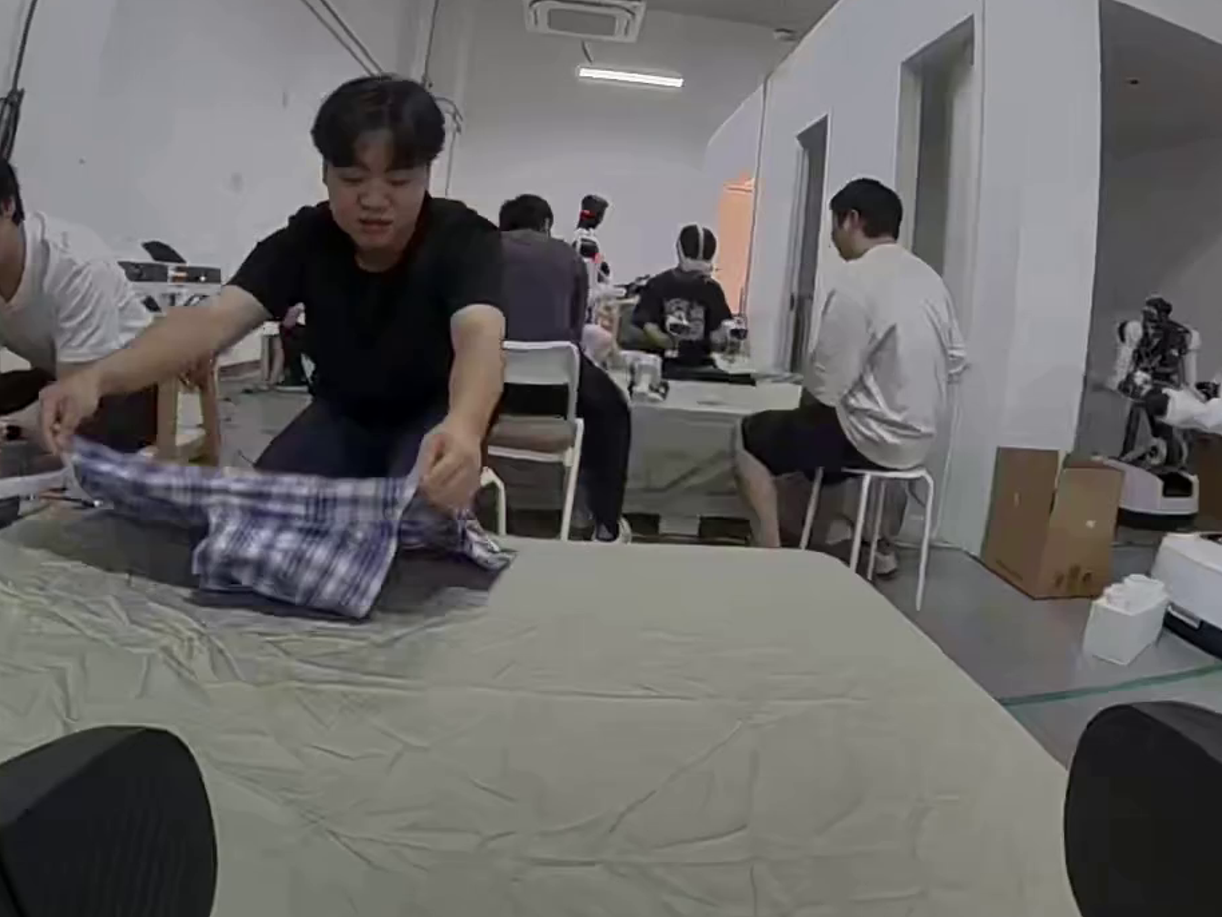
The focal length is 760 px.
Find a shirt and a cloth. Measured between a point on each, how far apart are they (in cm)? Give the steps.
Shirt: pixel (71, 309), depth ≈ 120.6 cm
Cloth: pixel (892, 352), depth ≈ 201.4 cm
Gap in the image plane ≈ 179.6 cm
Depth gap = 201.4 − 120.6 = 80.8 cm
Distance = √(gap in the image plane² + depth gap²) = √(179.6² + 80.8²) = 196.9 cm
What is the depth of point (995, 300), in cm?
279.2
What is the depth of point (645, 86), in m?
8.647
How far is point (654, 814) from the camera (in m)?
0.498
